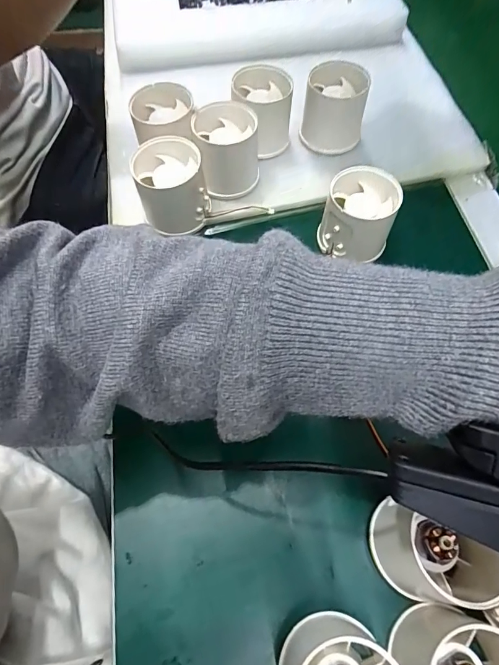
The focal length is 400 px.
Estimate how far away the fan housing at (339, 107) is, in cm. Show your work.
Endpoints: (343, 60), (325, 155)
Real size ≈ 8.2 cm
Size in pixels = √((343 - 325)² + (155 - 60)²) = 97 px
Depth = focal length × real size / size in pixels = 400 × 8.2 / 97 = 33.8 cm
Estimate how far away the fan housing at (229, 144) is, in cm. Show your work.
Endpoints: (224, 101), (224, 200)
Real size ≈ 8.0 cm
Size in pixels = 200 - 101 = 99 px
Depth = focal length × real size / size in pixels = 400 × 8.0 / 99 = 32.3 cm
